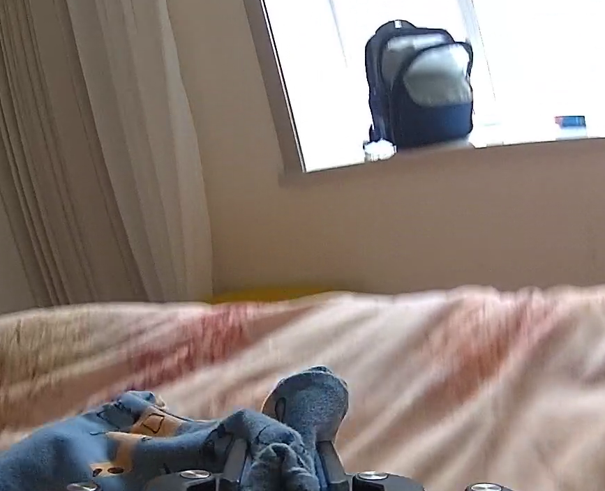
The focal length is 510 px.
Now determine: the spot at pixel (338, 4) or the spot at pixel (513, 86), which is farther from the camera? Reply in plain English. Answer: The farther one is the spot at pixel (338, 4).
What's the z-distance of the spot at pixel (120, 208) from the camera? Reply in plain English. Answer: 1.98 m from the camera.
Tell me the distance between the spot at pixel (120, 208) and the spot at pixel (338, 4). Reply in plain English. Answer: About 1.32 m apart.
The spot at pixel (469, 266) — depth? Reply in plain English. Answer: I'd say 1.60 m.
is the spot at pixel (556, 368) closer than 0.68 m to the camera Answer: yes
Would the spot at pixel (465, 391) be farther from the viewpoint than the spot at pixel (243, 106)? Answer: no
